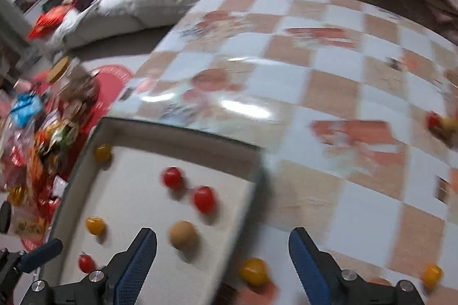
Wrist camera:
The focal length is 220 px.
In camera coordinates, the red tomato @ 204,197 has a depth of 186mm.
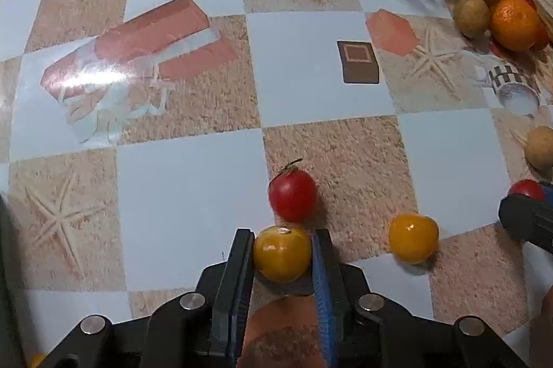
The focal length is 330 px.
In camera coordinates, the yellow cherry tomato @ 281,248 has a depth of 111mm.
